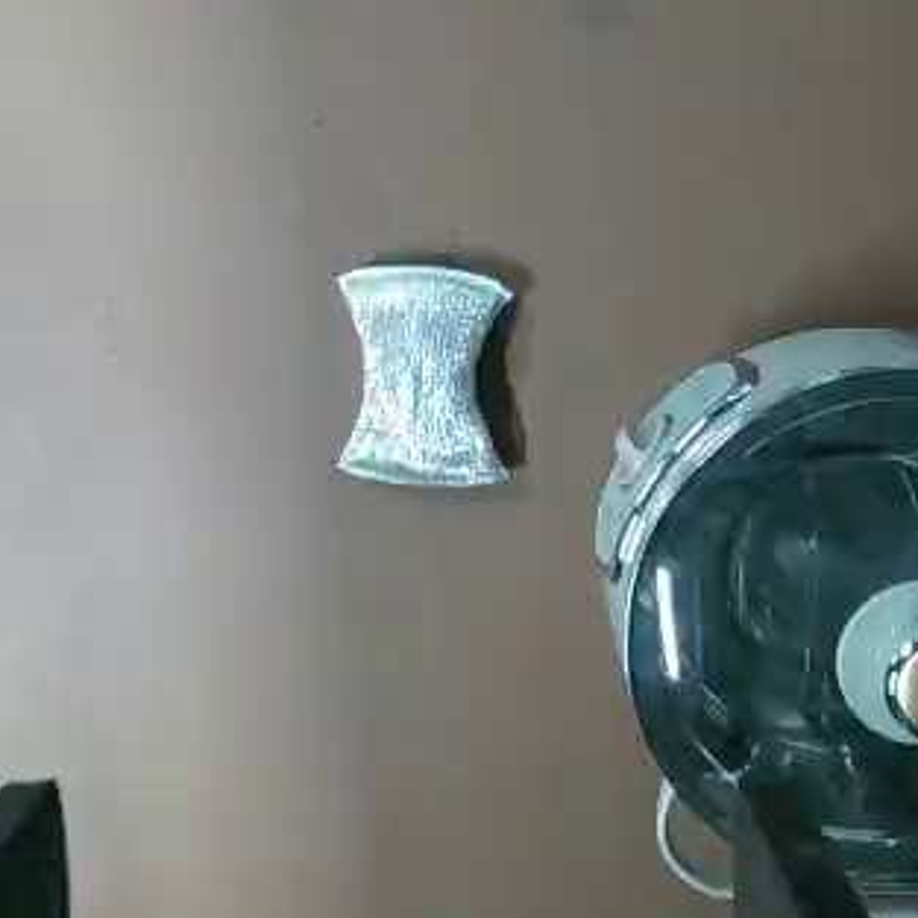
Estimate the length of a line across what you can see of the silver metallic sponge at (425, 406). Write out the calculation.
True size ≈ 11.9 cm
Opposite edges: (425, 265), (425, 485)
Size in pixels = 485 - 265 = 220 px
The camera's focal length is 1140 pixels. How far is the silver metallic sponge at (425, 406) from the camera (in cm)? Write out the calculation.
Distance from the camera = focal length × true size / size in pixels = 1140 × 11.9 / 220 = 61.7 cm
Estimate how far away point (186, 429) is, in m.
0.641
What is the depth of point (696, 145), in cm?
59.4
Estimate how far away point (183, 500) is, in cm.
64.7
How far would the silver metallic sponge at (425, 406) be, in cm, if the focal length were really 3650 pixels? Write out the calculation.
Distance from the camera = focal length × true size / size in pixels = 3650 × 11.9 / 220 = 197.4 cm
